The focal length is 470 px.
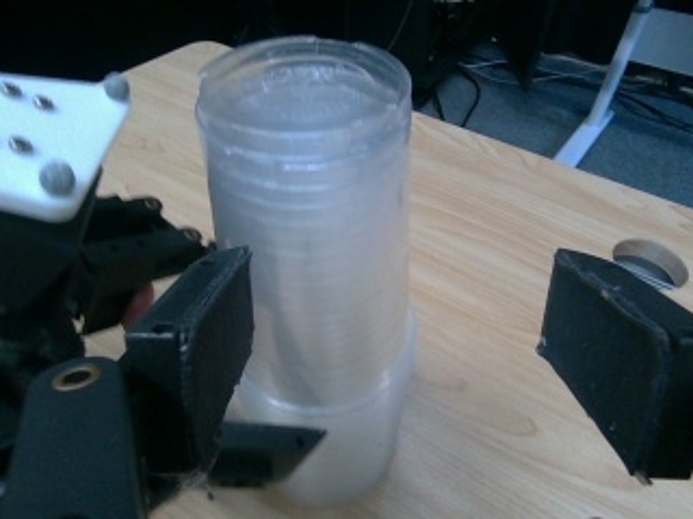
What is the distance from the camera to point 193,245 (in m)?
0.192

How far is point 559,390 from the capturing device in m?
0.262

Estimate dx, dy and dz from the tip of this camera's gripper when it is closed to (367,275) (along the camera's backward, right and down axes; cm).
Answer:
(-1.3, -0.5, -0.2)

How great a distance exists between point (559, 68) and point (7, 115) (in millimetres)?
2118

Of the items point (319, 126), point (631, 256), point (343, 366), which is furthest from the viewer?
point (631, 256)

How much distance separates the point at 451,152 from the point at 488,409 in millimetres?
248

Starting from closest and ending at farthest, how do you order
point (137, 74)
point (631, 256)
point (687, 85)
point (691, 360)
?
point (691, 360), point (631, 256), point (137, 74), point (687, 85)

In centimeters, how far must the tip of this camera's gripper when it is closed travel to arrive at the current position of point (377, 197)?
2.2

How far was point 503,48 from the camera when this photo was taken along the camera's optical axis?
5.761 ft

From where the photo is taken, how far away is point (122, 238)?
0.177m

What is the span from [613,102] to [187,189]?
1798mm

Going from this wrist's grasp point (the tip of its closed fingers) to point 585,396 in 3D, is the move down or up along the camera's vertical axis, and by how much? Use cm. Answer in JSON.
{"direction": "down", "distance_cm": 1.9}

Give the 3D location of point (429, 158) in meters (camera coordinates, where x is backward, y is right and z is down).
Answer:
(-0.417, 0.074, -0.089)

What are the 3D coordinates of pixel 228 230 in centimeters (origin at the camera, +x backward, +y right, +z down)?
(-12.1, -3.0, -0.7)

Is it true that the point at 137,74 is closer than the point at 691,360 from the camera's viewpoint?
No

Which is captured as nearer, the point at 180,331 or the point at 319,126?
the point at 180,331

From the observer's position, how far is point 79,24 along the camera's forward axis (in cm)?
109.0

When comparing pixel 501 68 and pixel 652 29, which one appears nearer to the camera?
pixel 652 29

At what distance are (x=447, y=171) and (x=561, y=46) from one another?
6.265 ft

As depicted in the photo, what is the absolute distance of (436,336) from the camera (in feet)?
0.941

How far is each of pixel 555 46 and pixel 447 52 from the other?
572 millimetres

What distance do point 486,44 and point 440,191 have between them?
6.281 ft

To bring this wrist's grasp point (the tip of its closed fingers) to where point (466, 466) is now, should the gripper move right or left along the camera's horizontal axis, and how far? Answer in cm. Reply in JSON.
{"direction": "right", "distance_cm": 5.0}

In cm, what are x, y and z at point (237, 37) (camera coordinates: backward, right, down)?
(-149.1, -34.6, -70.5)

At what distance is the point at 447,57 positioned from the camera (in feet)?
5.626

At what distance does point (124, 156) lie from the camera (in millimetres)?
415

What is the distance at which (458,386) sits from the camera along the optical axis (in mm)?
264
